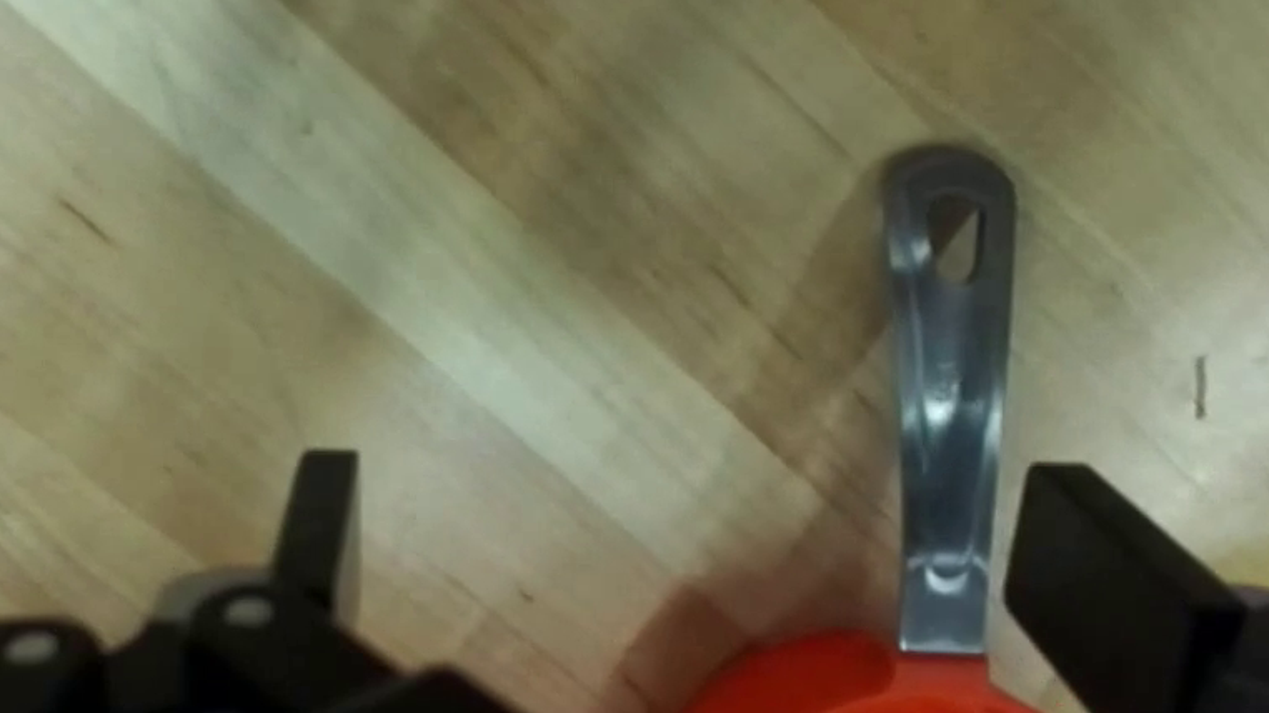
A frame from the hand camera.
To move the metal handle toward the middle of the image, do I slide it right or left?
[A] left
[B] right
[A] left
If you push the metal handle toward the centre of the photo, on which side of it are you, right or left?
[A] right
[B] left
[A] right
